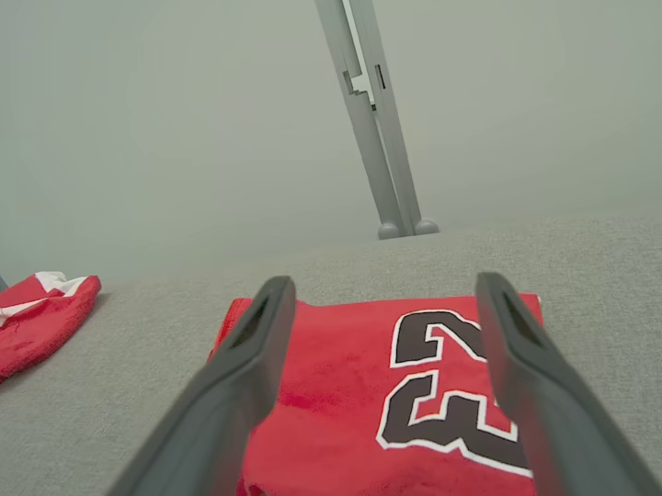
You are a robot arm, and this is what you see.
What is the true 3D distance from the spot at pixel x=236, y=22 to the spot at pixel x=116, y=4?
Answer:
Estimated: 20.7 cm.
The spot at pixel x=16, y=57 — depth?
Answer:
Roughly 84.8 cm from the viewpoint.
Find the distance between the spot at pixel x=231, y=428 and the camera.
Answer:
It's roughly 7.4 cm from the lens.
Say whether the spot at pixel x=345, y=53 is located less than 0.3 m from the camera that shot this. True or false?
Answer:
false
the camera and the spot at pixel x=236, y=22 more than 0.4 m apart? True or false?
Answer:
true
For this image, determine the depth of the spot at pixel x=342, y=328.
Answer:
Roughly 27.0 cm from the viewpoint.
